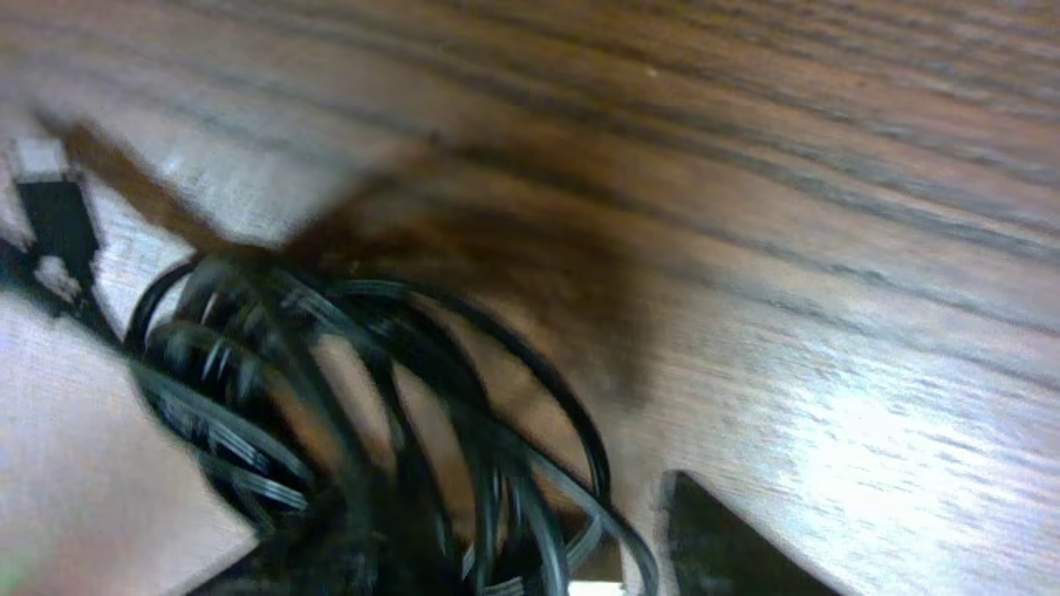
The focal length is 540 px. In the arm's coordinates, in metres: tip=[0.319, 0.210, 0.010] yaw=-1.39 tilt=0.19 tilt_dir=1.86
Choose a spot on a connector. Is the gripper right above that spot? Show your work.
Connector: at (45, 179)
Going straight down, the gripper lands at: (533, 456)
Offset right in the picture ≈ -0.106 m
Offset up in the picture ≈ 0.046 m
Picture right, in the arm's axes = (cos(yaw), sin(yaw)) = (cos(-1.39), sin(-1.39)) = (0.180, -0.984)
Picture up, in the arm's axes = (-sin(yaw), cos(yaw)) = (0.984, 0.180)
Move = offset right * picture right + offset up * picture up = -0.106 * (0.180, -0.984) + 0.046 * (0.984, 0.180) = (0.026, 0.113) m
Goal = tip + move = (0.319, 0.210) + (0.026, 0.113) = (0.345, 0.323) m
Distance to move = sqrt(0.026^2 + 0.113^2) = 0.116 m
Lined up (within 0.02 m)? 0.116 >= 0.02, so no
